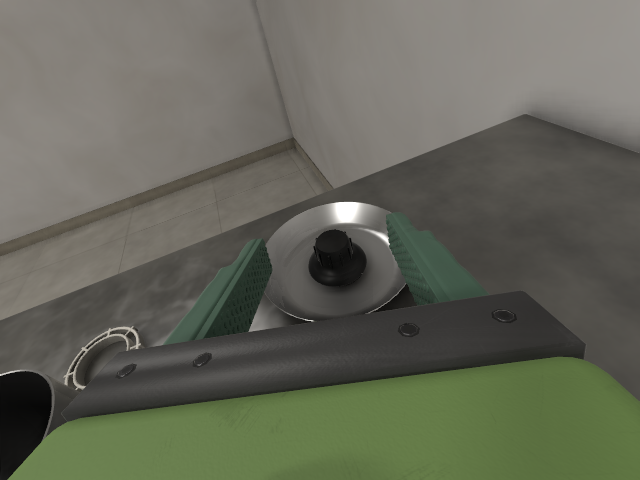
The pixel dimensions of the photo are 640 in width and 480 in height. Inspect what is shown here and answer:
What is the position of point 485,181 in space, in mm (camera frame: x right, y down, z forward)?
(176, -62, 307)

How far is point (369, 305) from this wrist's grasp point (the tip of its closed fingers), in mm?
75

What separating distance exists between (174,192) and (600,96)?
229.3 centimetres

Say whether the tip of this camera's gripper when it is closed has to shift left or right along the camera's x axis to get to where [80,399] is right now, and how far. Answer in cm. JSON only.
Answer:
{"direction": "left", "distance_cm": 6.0}

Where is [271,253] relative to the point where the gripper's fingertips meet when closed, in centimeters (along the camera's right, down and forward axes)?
(-5.1, 1.1, 8.9)

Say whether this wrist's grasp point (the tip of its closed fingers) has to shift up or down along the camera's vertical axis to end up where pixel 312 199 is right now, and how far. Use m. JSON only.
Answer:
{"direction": "up", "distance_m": 0.051}

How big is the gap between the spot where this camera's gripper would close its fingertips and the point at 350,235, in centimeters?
10.7

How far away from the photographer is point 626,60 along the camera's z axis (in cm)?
27.6

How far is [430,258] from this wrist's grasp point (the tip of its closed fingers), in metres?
0.08

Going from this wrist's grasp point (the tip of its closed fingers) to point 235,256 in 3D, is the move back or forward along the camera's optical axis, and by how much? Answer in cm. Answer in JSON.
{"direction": "forward", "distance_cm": 11.8}

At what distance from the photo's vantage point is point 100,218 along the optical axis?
2.07 m

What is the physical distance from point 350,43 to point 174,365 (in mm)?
910

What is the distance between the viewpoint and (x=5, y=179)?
1743mm

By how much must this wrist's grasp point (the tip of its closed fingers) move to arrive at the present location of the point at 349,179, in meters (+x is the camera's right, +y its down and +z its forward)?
(0.126, -0.269, 1.084)

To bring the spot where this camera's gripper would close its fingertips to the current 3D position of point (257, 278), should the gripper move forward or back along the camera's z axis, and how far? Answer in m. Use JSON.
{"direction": "back", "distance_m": 0.026}

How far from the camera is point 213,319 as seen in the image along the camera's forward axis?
10.8 cm

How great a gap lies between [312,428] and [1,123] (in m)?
2.42

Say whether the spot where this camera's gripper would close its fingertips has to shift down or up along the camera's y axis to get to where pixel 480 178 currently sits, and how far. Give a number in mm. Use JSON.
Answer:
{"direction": "up", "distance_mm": 69}

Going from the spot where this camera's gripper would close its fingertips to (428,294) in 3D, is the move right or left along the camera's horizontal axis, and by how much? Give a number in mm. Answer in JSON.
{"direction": "right", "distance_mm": 34}

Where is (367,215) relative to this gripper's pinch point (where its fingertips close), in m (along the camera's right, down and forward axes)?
(0.043, -0.027, 0.103)
